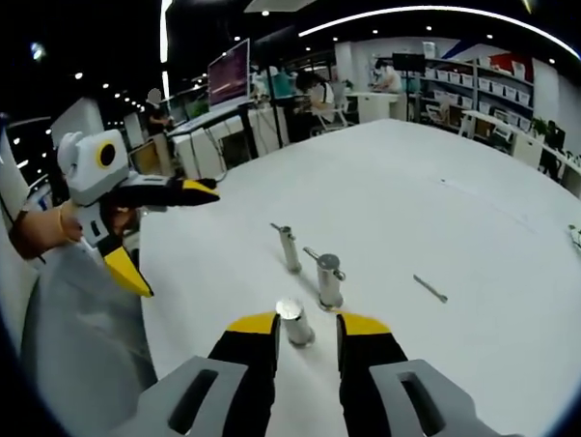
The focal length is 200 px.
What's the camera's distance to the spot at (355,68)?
4.227 meters
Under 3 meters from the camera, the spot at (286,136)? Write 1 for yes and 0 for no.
1
